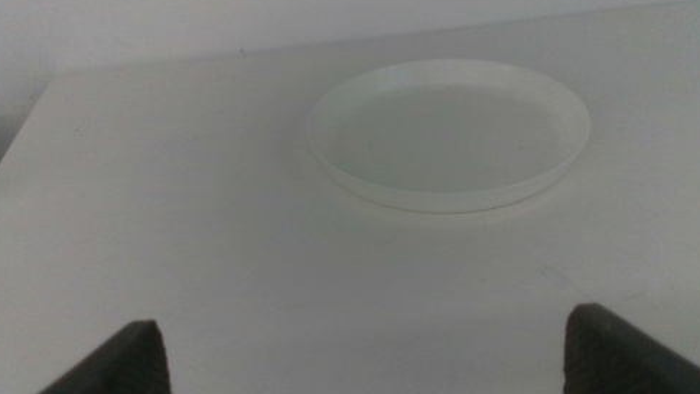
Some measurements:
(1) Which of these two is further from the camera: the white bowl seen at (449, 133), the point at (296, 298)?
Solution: white bowl seen at (449, 133)
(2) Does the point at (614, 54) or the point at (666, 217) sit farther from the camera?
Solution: point at (614, 54)
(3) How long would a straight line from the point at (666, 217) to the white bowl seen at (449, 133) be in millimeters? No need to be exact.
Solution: 151
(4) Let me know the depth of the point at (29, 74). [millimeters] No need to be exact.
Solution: 607
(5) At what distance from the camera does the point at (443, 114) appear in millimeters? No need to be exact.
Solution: 475
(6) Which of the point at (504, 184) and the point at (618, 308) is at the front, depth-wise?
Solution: point at (618, 308)
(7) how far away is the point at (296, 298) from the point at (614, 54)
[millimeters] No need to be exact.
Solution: 362
